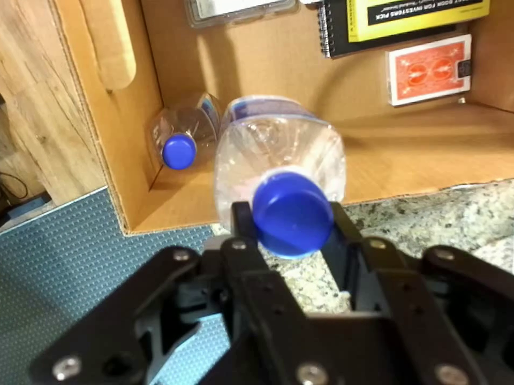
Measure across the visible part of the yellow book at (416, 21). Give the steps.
True span ≈ 12.5 cm
Endpoints: (348, 21), (466, 21)
Span in the image = 466 - 348 = 118 px
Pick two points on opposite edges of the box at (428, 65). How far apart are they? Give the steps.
True span ≈ 6.7 cm
Endpoints: (424, 43), (436, 97)
Span in the image = √((436 - 424)² + (97 - 43)²) = 55 px
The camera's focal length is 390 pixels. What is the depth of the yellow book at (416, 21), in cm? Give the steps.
Distance = focal length × true span / span in the image = 390 × 12.5 / 118 = 41.3 cm
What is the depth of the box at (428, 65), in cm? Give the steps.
Distance = focal length × true span / span in the image = 390 × 6.7 / 55 = 47.5 cm
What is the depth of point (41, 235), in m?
1.590
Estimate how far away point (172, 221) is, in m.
0.307
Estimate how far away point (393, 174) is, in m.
0.318
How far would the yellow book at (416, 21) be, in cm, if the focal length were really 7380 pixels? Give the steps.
Distance = focal length × true span / span in the image = 7380 × 12.5 / 118 = 781.8 cm
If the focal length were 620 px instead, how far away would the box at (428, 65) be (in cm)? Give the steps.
Distance = focal length × true span / span in the image = 620 × 6.7 / 55 = 75.5 cm
